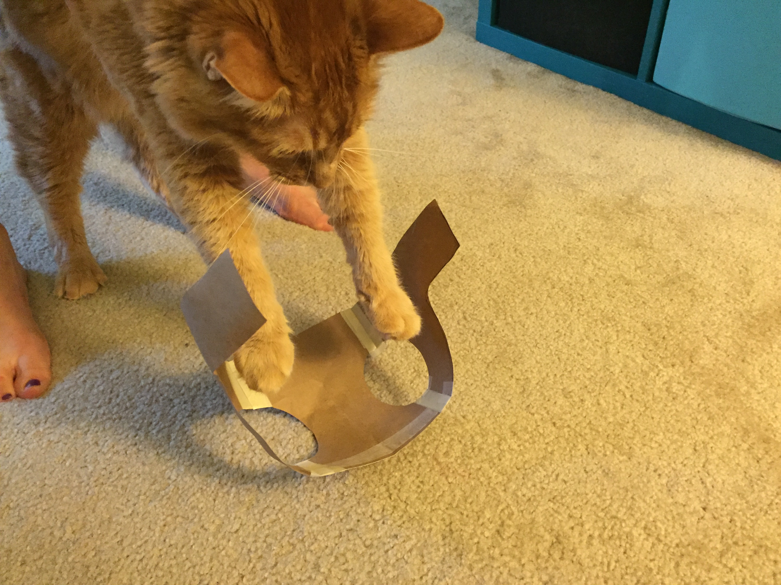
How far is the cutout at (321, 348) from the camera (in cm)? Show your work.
Opposite edges: (183, 313), (459, 244)
Real span ≈ 22.4 cm
Span in pixels = √((459 - 183)² + (313 - 244)²) = 284 px
Focal length ≈ 650 px
Depth = focal length × real span / span in pixels = 650 × 22.4 / 284 = 51.3 cm
